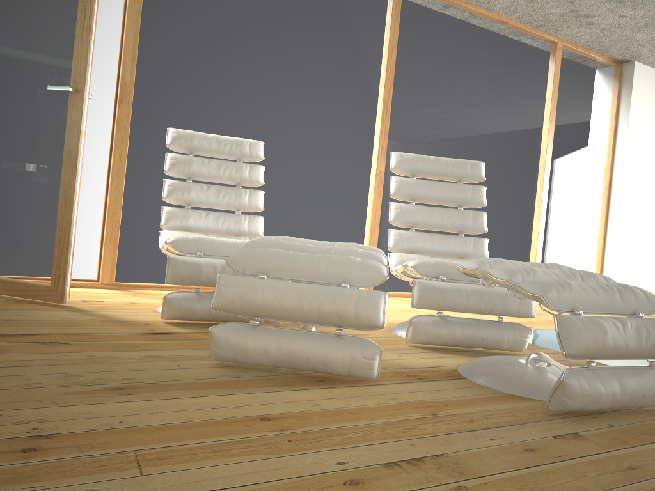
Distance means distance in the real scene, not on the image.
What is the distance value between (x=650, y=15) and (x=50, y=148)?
4545mm

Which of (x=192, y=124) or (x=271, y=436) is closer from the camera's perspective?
(x=271, y=436)

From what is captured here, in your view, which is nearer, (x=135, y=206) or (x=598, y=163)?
(x=135, y=206)

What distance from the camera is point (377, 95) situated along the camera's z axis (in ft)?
14.1

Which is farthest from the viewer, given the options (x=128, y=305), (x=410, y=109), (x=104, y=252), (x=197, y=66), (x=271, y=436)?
(x=410, y=109)

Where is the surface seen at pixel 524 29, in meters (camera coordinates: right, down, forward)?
(1.75, -1.77, 5.04)

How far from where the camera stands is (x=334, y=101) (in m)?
4.10

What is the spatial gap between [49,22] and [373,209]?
246 centimetres

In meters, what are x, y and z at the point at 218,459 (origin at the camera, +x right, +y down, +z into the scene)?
(-0.22, 0.47, 1.14)

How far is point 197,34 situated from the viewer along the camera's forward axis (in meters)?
3.57

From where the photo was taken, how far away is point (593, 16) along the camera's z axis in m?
4.70

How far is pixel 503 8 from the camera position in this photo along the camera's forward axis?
4713 millimetres

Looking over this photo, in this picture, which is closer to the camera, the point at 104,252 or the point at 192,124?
the point at 104,252

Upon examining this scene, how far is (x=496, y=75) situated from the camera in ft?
16.1

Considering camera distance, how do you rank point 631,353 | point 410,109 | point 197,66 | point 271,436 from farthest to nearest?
point 410,109 → point 197,66 → point 631,353 → point 271,436

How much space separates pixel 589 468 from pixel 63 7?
2808mm

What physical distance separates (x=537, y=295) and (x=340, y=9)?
9.84 feet

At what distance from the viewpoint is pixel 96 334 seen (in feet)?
7.07

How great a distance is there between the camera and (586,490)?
1171 mm

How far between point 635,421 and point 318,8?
3.28 meters

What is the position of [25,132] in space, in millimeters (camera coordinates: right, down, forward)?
(-1448, -462, 2717)

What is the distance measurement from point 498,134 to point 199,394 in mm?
4074

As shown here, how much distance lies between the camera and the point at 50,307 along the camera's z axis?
2588 mm
